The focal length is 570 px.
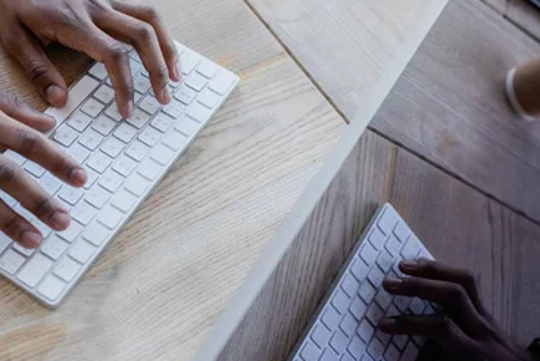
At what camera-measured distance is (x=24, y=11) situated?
628 mm

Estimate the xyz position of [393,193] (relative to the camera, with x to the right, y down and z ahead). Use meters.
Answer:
(0.13, 0.01, 0.62)

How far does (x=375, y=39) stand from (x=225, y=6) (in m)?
0.20

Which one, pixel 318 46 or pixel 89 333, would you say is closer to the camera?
pixel 89 333

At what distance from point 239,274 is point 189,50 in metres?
0.28

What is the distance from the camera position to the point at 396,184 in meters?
0.63

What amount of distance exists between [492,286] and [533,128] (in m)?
0.24

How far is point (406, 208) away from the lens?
0.62m

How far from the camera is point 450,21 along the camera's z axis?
2.59 feet

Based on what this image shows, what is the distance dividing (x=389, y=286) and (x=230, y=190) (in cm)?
18

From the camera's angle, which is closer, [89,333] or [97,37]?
[89,333]

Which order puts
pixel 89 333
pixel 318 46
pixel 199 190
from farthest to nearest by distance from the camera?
pixel 318 46 → pixel 199 190 → pixel 89 333

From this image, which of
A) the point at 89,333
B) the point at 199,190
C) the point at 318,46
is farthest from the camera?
the point at 318,46

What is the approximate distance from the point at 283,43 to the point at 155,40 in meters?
0.17

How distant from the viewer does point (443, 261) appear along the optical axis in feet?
1.97

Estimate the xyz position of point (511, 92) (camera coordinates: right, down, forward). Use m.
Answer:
(0.30, -0.11, 0.76)

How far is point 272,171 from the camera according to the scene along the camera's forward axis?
24.7 inches

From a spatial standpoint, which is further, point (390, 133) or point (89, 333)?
point (390, 133)

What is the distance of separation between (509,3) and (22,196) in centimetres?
70

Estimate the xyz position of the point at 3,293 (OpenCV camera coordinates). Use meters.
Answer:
(-0.24, 0.10, 0.49)

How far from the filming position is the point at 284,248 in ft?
1.23

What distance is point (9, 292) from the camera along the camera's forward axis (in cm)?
49

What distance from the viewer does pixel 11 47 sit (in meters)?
0.62
